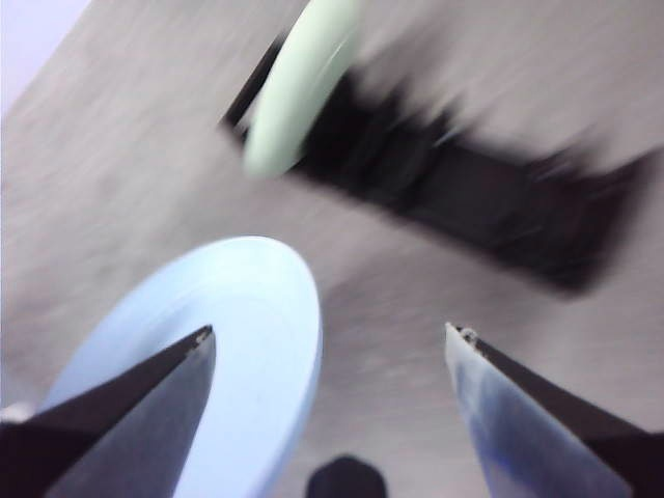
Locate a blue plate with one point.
<250, 332>

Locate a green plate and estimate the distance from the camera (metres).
<302, 87>, 0.402 m

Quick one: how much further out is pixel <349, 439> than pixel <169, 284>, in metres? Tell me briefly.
From the viewpoint, pixel <349, 439> is farther than pixel <169, 284> by approximately 0.097 m.

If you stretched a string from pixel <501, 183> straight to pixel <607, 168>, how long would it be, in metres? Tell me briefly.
The real-world distance between pixel <501, 183> and pixel <607, 168> is approximately 0.100 m.

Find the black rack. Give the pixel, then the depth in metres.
<488, 198>, 0.477 m

